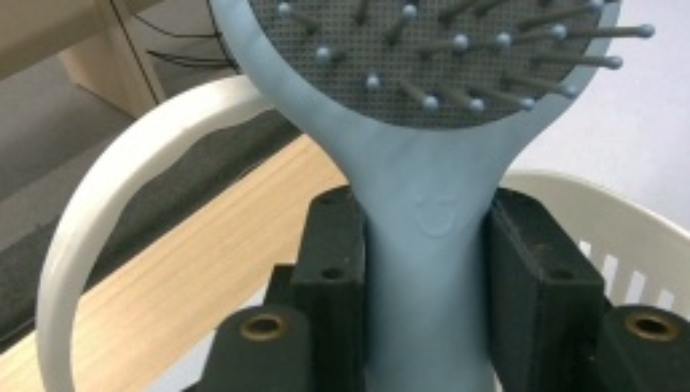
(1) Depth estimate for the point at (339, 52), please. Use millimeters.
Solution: approximately 87mm
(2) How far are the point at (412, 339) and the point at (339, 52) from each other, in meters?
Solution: approximately 0.046m
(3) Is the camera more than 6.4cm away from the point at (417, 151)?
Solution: yes
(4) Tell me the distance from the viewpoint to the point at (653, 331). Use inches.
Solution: approximately 2.8in
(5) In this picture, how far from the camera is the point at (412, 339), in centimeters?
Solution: approximately 9.2cm
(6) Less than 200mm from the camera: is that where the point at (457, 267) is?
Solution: yes
